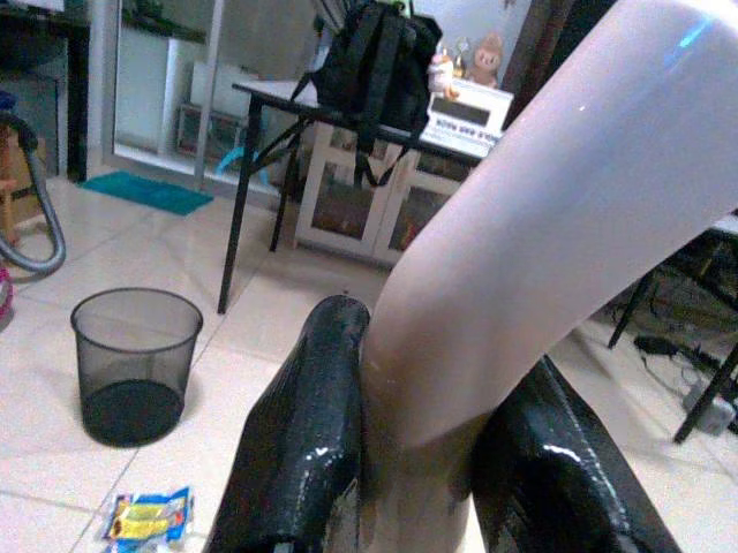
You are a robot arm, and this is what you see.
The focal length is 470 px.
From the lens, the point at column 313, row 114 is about 1.071 m away.
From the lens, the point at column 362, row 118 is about 0.978 m away.
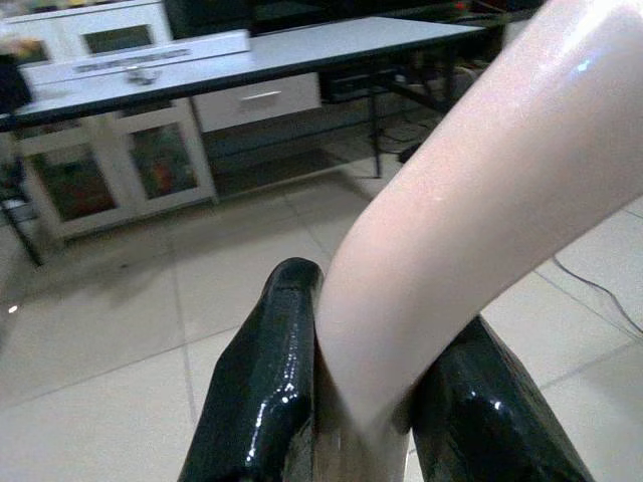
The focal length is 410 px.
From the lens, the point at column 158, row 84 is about 0.881 m away.
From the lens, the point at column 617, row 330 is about 0.923 m away.
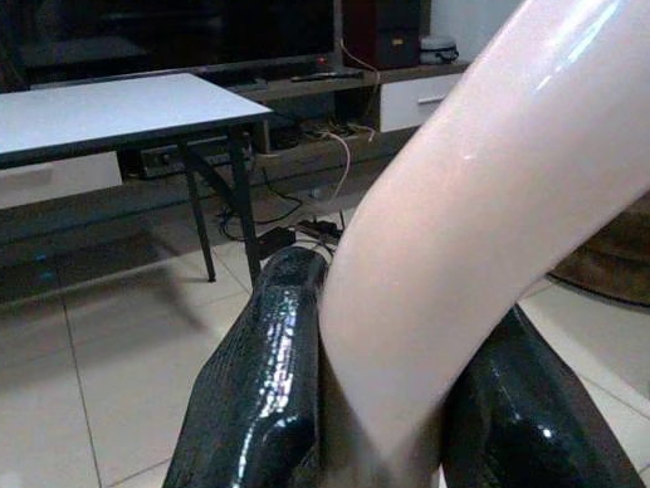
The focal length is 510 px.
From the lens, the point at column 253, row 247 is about 0.982 m away.
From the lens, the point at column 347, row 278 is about 0.067 m away.
